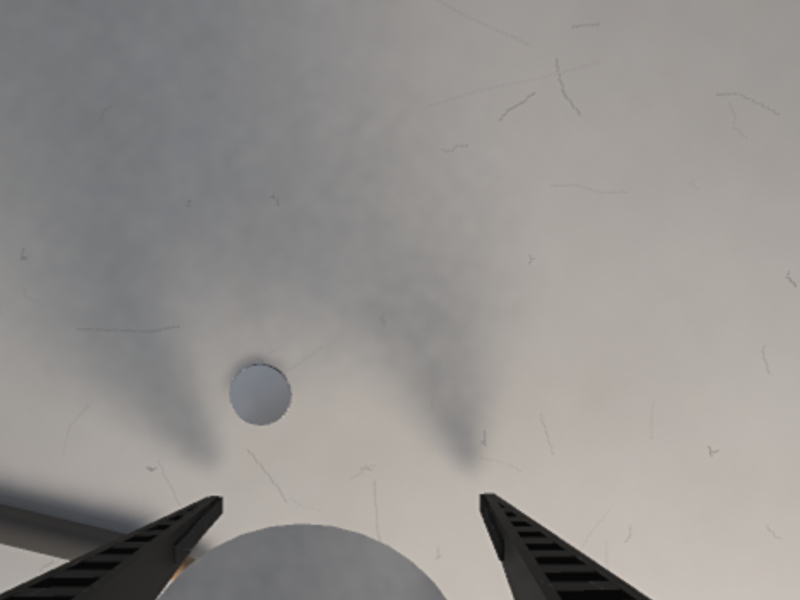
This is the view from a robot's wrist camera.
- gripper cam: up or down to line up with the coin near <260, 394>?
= up
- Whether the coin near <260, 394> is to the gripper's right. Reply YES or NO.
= NO.
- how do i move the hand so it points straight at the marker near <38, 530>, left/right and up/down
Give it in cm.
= left 11.9 and down 1.2
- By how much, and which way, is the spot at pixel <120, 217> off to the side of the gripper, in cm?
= left 9.0
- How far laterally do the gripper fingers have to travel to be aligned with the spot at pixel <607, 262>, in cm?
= right 9.8
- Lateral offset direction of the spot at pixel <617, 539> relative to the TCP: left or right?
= right
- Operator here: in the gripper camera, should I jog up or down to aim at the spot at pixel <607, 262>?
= up
